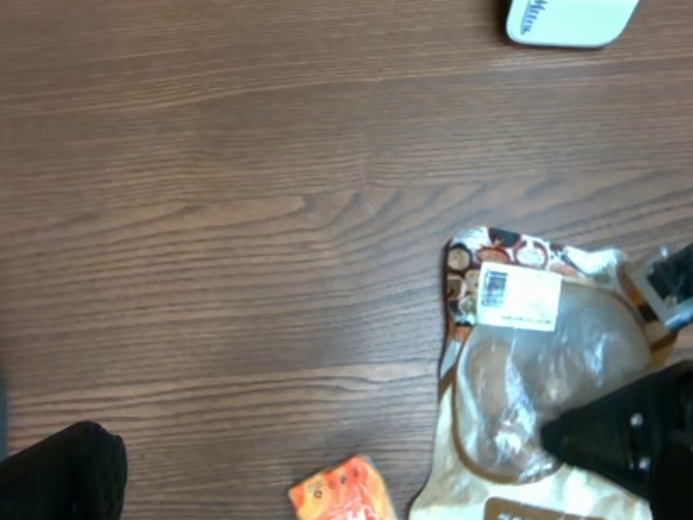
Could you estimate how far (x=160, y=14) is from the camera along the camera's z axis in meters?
0.442

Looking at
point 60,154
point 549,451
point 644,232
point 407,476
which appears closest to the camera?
point 549,451

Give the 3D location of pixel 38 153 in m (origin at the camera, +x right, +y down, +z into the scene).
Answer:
(-0.224, -0.078, 0.415)

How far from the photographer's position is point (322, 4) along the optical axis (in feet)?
1.442

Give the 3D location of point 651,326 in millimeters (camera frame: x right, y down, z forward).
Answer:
(185, 40, 321)

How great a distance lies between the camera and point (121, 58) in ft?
1.420

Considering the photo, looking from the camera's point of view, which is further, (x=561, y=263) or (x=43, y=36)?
(x=43, y=36)

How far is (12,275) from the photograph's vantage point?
393mm

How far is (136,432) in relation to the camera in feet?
1.191

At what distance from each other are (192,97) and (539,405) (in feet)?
1.085

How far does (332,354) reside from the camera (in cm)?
37.1

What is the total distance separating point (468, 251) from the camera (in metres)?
0.381

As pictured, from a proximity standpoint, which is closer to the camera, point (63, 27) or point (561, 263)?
point (561, 263)

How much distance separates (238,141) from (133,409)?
0.654 feet

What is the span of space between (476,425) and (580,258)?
13.7cm

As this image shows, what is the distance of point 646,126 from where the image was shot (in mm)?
404

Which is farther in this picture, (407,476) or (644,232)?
(644,232)

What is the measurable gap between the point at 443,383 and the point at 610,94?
258 mm

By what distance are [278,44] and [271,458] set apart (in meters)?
0.304

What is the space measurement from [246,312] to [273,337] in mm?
26

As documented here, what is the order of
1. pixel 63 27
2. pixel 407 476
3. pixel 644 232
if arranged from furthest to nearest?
pixel 63 27 → pixel 644 232 → pixel 407 476

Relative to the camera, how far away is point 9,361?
0.378m

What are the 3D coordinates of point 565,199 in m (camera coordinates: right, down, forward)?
(0.160, -0.044, 0.392)
